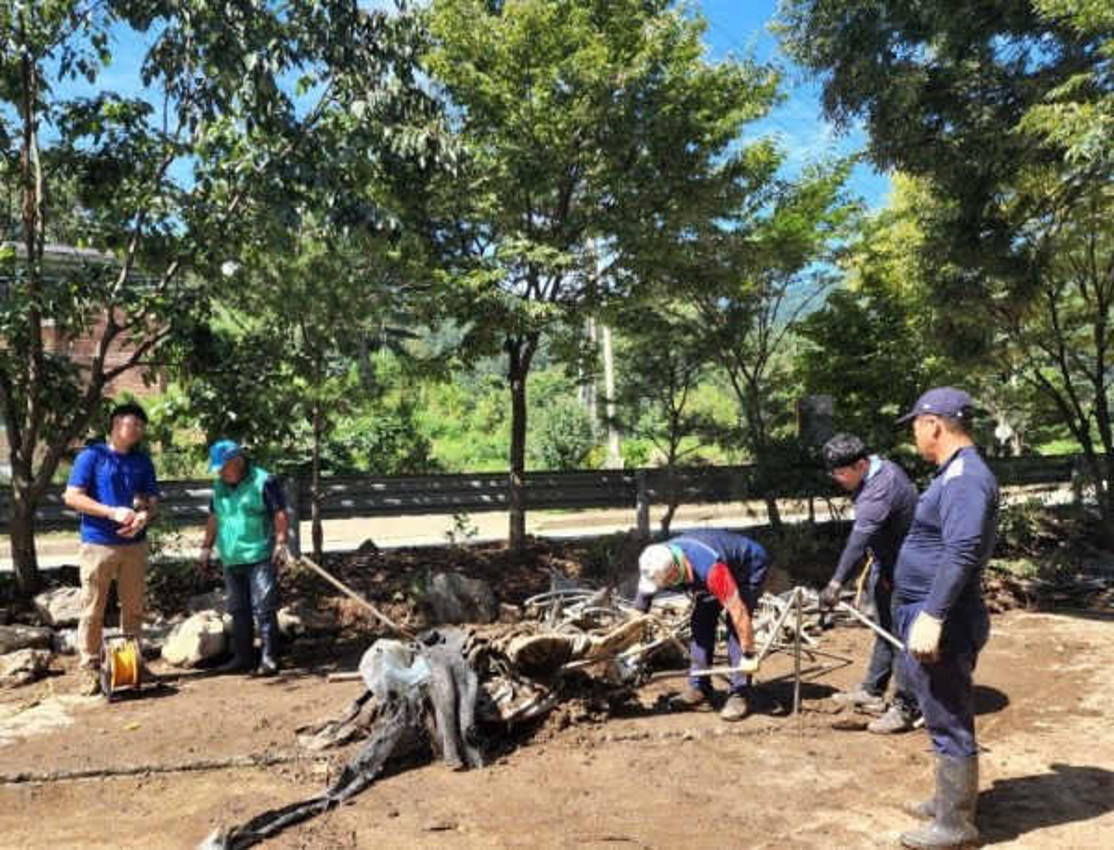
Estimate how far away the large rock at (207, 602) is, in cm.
724.6
